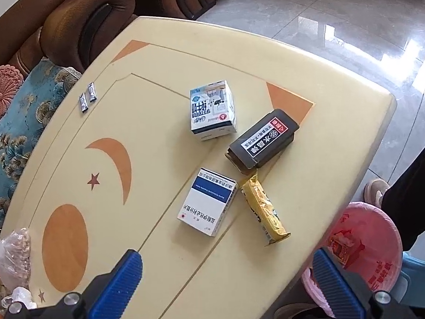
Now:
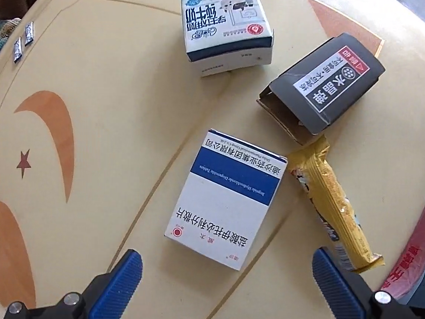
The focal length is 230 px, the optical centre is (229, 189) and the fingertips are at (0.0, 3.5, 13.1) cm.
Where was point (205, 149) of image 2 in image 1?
[198, 177]
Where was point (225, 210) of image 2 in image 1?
[205, 206]
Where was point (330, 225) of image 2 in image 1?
[256, 213]
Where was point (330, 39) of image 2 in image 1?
[267, 114]
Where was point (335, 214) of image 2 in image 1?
[257, 207]
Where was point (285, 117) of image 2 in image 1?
[236, 161]
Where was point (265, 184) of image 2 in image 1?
[225, 193]
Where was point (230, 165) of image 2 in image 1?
[209, 184]
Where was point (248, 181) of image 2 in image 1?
[217, 192]
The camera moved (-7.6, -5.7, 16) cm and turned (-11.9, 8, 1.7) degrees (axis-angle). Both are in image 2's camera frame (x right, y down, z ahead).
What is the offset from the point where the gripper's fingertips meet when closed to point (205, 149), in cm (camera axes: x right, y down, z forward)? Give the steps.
Match in image 1: (198, 177)
Lens distortion: small
Corrected for the turn = (198, 177) rotated by (11.9, -8, -1.7) degrees = (162, 128)
Shift in x = 162 - 205 = -43 px
Pixels from centre = 162 - 229 = -67 px
Depth = (focal length × move right - pixels from centre × move ahead) / shift = (230 × (-7.6) - (-67) × 16) / (-43) = (-1748 - (-1072)) / (-43) = -676 / (-43) = 15.7 cm
Right of the camera = (x - centre x) × depth / focal length = (205 - 229) × 15.7 / 230 = -1.6 cm
Down from the camera = (y - centre y) × depth / focal length = (149 - 189) × 15.7 / 230 = -2.7 cm
Offset = (right, down, depth) - fingertips = (-1.6, -2.7, 15.7) - (0.0, 3.5, 13.1) = (-1.6, -6.2, 2.6) cm
Would the fingertips close on that exact spot? no
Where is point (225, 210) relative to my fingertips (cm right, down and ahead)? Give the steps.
Match in image 1: (205, 206)
Lens distortion: small
Corrected for the turn = (205, 206) rotated by (11.9, -8, -1.7) degrees = (171, 159)
Shift in x = 171 - 225 = -54 px
Pixels from centre = 171 - 229 = -58 px
Depth = (focal length × move right - pixels from centre × move ahead) / shift = (230 × (-7.6) - (-58) × 16) / (-54) = (-1748 - (-928)) / (-54) = -820 / (-54) = 15.2 cm
Right of the camera = (x - centre x) × depth / focal length = (225 - 229) × 15.2 / 230 = -0.3 cm
Down from the camera = (y - centre y) × depth / focal length = (210 - 189) × 15.2 / 230 = 1.4 cm
Offset = (right, down, depth) - fingertips = (-0.3, 1.4, 15.2) - (0.0, 3.5, 13.1) = (-0.3, -2.1, 2.1) cm
Would the fingertips close on that exact spot? no
